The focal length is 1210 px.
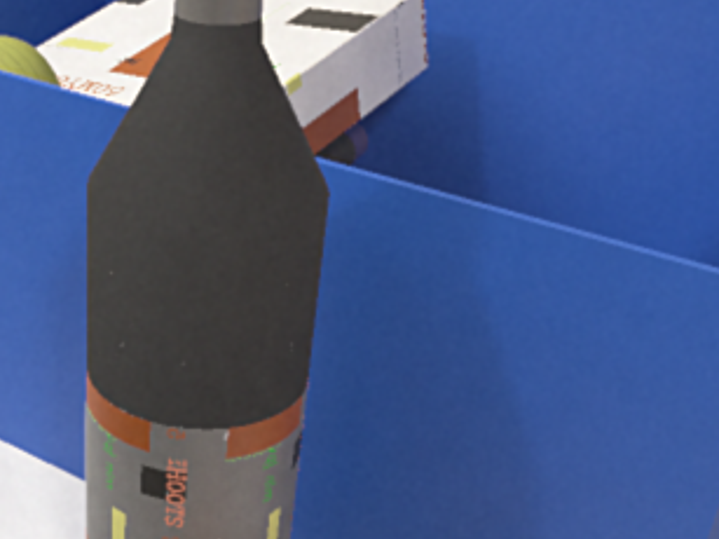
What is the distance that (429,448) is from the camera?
53.2cm

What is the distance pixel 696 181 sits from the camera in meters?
0.86

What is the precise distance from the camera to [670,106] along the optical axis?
2.780 ft

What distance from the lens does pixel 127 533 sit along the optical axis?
1.533ft
